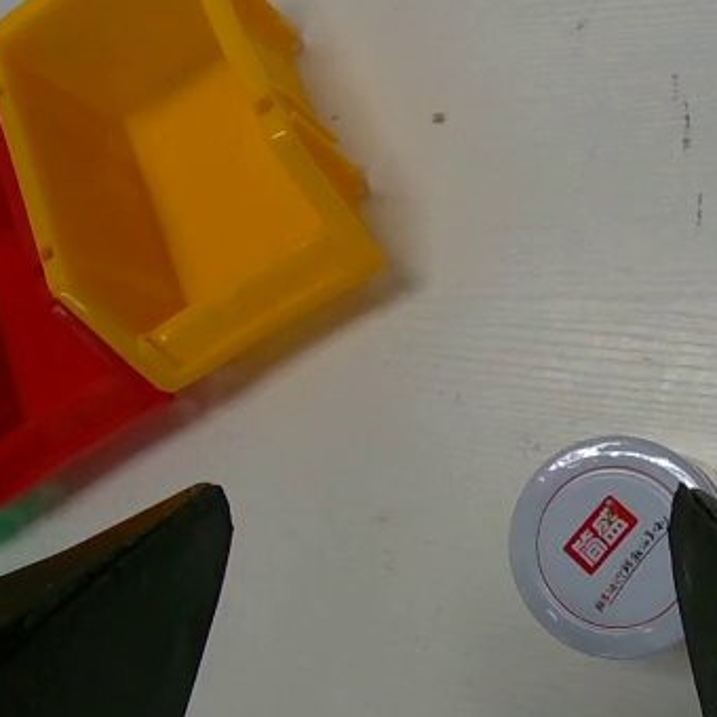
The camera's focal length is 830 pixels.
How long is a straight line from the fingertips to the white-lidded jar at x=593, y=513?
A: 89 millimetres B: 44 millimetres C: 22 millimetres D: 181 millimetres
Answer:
A
